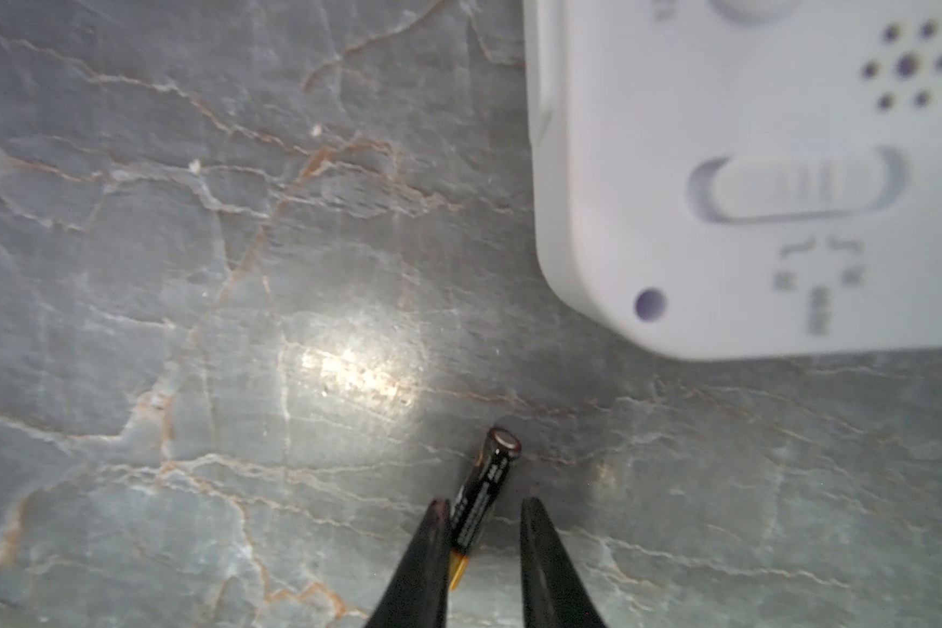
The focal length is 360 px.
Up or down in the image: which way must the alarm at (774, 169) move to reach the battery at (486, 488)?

down

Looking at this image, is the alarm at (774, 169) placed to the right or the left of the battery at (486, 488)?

right

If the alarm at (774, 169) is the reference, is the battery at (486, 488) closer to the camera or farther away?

farther

